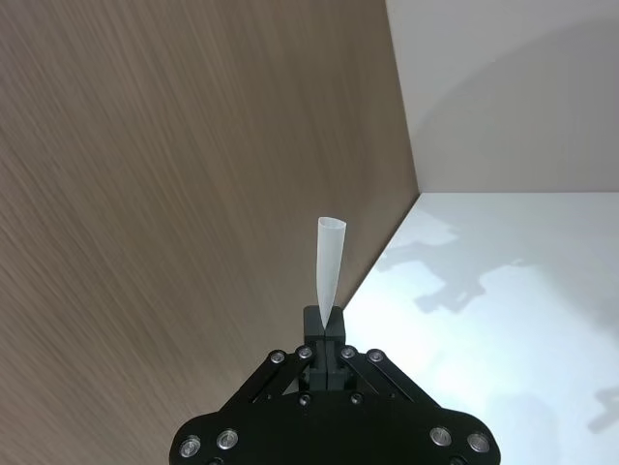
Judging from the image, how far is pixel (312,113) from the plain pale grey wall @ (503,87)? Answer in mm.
332 mm
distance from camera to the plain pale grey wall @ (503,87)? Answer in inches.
23.0 in
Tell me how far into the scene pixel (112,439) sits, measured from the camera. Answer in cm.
28.7 cm
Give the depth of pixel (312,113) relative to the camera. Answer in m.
0.460 m
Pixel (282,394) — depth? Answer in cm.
14.0 cm
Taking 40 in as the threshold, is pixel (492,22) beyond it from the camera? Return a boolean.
false
